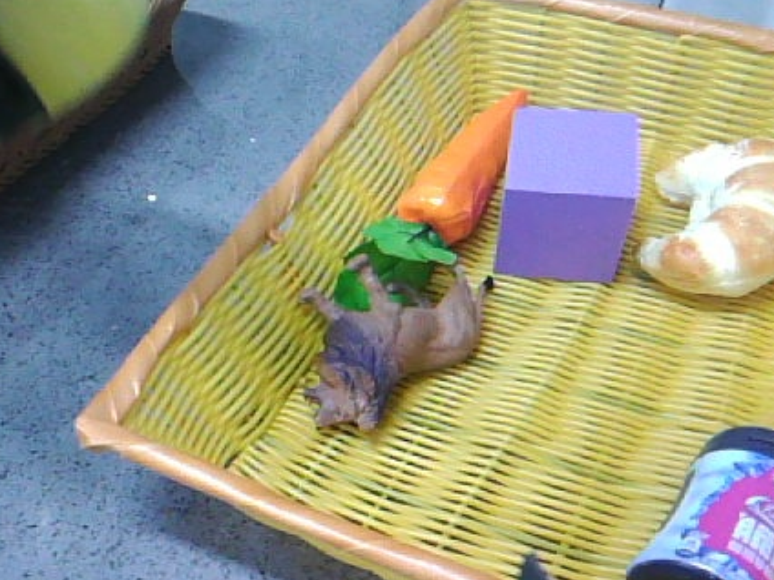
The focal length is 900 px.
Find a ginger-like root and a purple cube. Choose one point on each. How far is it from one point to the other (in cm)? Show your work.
Ginger-like root: at (391, 341), depth ≈ 39.3 cm
Purple cube: at (570, 188), depth ≈ 42.0 cm
Gap in the image plane ≈ 11.3 cm
Depth gap = 42.0 − 39.3 = 2.7 cm
Distance = √(gap in the image plane² + depth gap²) = √(11.3² + 2.7²) = 11.6 cm
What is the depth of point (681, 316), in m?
0.45
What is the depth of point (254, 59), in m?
0.64
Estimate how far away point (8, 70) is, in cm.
27.6
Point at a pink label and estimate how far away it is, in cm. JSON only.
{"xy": [765, 520], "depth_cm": 31.4}
